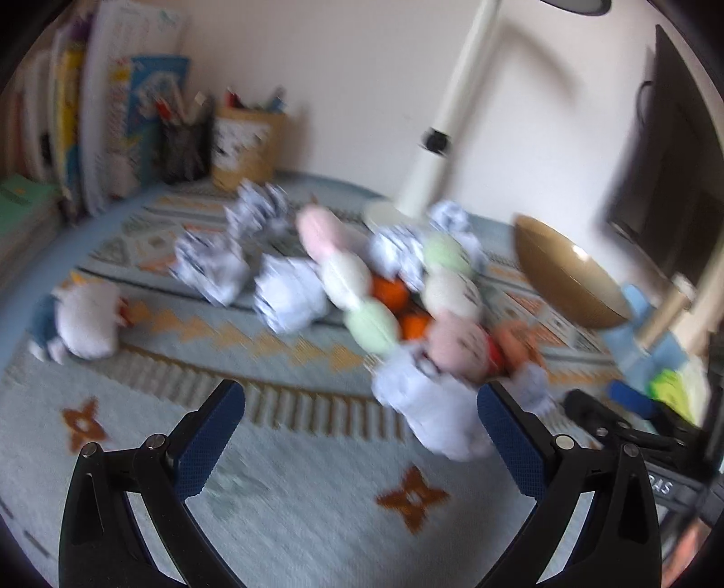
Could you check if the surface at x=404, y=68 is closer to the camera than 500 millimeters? Yep
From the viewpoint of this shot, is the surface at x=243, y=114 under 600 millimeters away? Yep
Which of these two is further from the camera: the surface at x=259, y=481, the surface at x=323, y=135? The surface at x=323, y=135
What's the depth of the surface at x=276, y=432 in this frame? 141 millimeters
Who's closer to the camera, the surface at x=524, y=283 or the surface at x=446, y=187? The surface at x=524, y=283
